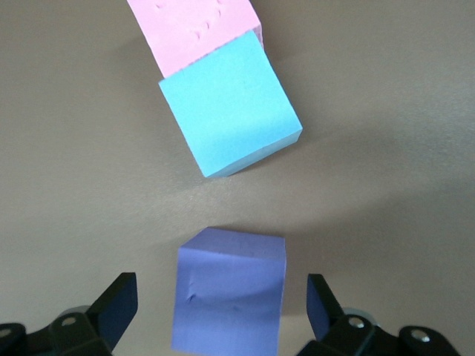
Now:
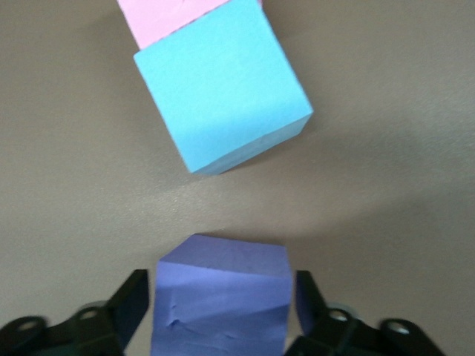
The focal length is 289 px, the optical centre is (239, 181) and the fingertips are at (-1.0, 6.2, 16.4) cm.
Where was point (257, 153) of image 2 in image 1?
[260, 158]
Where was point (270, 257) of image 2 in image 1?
[271, 246]
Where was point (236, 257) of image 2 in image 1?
[242, 245]
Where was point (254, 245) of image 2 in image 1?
[257, 236]
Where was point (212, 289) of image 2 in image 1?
[222, 270]
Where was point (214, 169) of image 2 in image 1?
[224, 172]
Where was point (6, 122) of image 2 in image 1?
[47, 131]
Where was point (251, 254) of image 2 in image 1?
[255, 243]
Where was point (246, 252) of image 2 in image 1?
[250, 242]
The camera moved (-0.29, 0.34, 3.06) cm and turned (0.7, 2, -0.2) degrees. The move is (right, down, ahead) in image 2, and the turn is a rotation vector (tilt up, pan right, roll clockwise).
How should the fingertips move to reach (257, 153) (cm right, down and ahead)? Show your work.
In image 1: (260, 158)
Lens distortion: small
Without the rotation = (260, 158) rotated by (-0.7, -2, 0.2) degrees = (250, 162)
Parallax in y = 162 − 153 = 9 px, too small to triangulate
Depth ≈ 17.1 cm
Right of the camera = (x − centre x) × depth / focal length = (257 − 239) × 17.1 / 289 = 1.1 cm
Down from the camera = (y − centre y) × depth / focal length = (153 − 181) × 17.1 / 289 = -1.7 cm
From the fingertips = (right, down, depth) − fingertips = (1.1, -1.7, 17.1) − (-1.0, 6.2, 16.4) = (2.1, -7.9, 0.7) cm
Between the fingers? no
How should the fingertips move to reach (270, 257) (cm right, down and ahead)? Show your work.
In image 1: (271, 246)
Lens distortion: small
Without the rotation = (271, 246) rotated by (-0.7, -2, 0.2) degrees = (261, 250)
Parallax in x = 261 − 270 = -9 px, too small to triangulate
Depth ≈ 15.2 cm
Right of the camera = (x − centre x) × depth / focal length = (270 − 239) × 15.2 / 289 = 1.6 cm
Down from the camera = (y − centre y) × depth / focal length = (257 − 181) × 15.2 / 289 = 4.0 cm
From the fingertips = (right, down, depth) − fingertips = (1.6, 4.0, 15.2) − (-1.0, 6.2, 16.4) = (2.6, -2.2, -1.2) cm
Between the fingers? no
